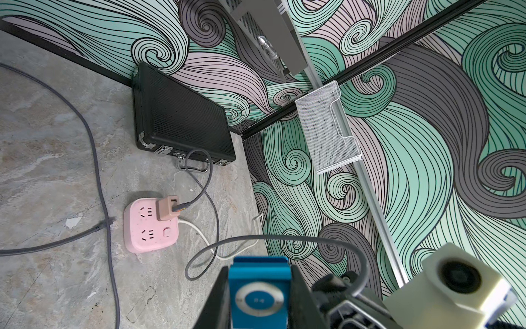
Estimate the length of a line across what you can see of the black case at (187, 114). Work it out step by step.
True size ≈ 28.1 cm
Edge pixels: (133, 105), (226, 121)
Size in the image = sqrt((226 - 133)^2 + (121 - 105)^2) = 94 px
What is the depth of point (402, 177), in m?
0.578
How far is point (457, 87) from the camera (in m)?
0.534
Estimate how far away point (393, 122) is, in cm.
60.5
